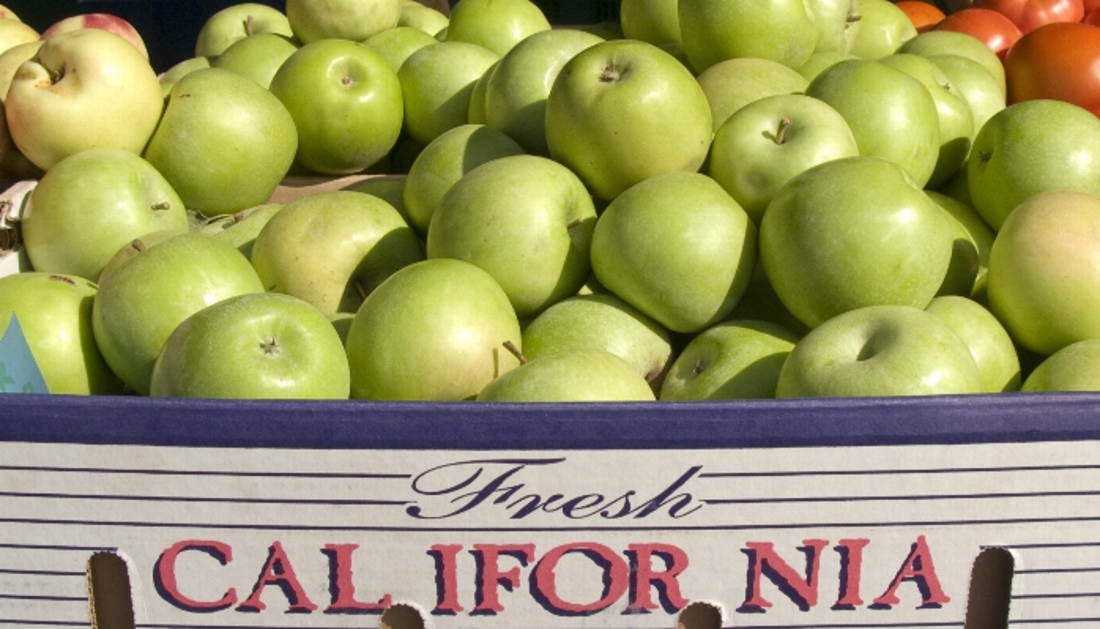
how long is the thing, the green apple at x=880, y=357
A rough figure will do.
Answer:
7 centimeters.
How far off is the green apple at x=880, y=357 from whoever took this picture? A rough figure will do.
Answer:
58 centimeters.
